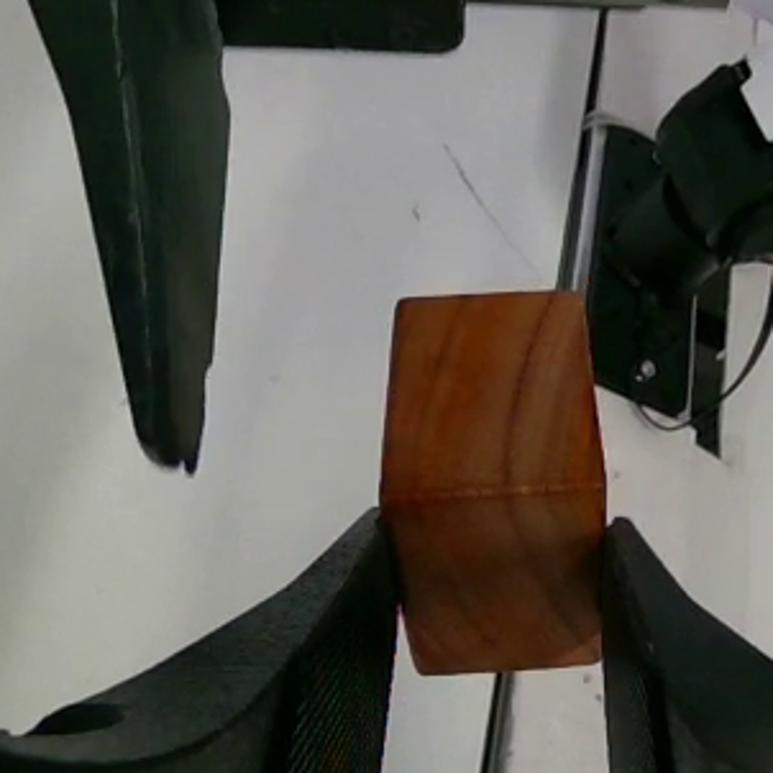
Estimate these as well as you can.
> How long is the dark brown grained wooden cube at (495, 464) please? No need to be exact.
about 0.06 m
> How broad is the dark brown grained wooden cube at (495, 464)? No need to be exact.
about 0.03 m
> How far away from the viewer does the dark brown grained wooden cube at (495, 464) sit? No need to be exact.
about 0.13 m
